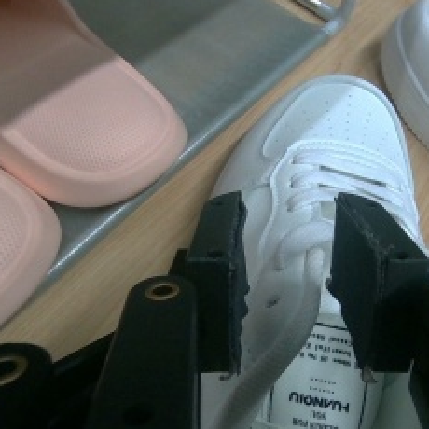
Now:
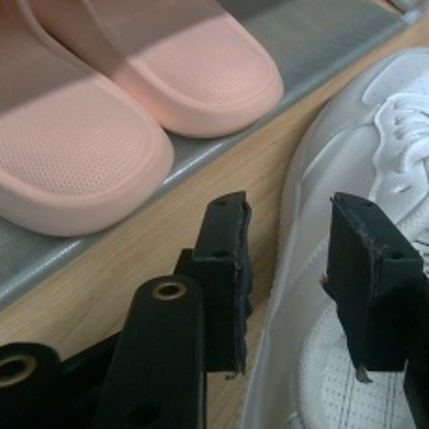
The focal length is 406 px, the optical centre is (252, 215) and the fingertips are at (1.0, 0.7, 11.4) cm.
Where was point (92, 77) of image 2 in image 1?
out of view
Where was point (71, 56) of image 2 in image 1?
out of view
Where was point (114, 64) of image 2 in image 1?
out of view
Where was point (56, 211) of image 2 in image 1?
out of view
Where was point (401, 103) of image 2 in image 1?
[301, 156]
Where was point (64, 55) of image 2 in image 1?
out of view
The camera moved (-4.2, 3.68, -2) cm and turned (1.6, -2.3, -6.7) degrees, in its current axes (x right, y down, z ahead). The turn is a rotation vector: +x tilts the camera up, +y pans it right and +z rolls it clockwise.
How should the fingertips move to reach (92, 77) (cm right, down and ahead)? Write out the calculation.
Same point in image 1: out of view, so can't triangulate
Depth by eye ≈ 21.6 cm
Right of the camera = (x − centre x) × depth / focal length = (92 − 252) × 21.6 / 406 = -8.5 cm
Down from the camera = (y − centre y) × depth / focal length = (77 − 215) × 21.6 / 406 = -7.3 cm
Offset = (right, down, depth) − fingertips = (-8.5, -7.3, 21.6) − (1.0, 0.7, 11.4) = (-9.5, -8.0, 10.2) cm
Between the fingers? no
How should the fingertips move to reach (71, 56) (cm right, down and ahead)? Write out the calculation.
Same point in image 1: out of view, so can't triangulate
Depth by eye ≈ 22.3 cm
Right of the camera = (x − centre x) × depth / focal length = (71 − 252) × 22.3 / 406 = -9.9 cm
Down from the camera = (y − centre y) × depth / focal length = (56 − 215) × 22.3 / 406 = -8.7 cm
Offset = (right, down, depth) − fingertips = (-9.9, -8.7, 22.3) − (1.0, 0.7, 11.4) = (-10.9, -9.4, 10.9) cm
Between the fingers? no
